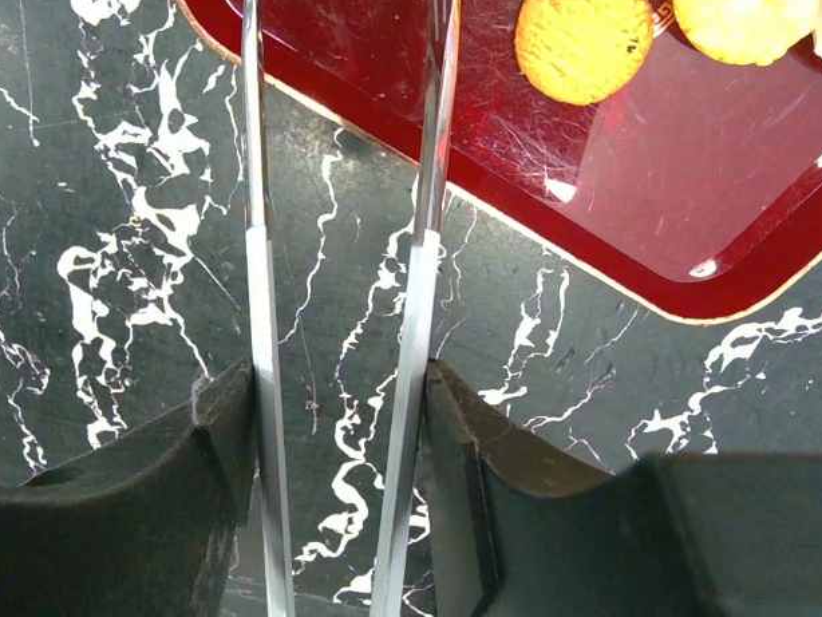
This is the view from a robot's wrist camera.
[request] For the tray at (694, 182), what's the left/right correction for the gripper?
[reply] 12.7 centimeters right
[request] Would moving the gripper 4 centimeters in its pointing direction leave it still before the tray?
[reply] Yes
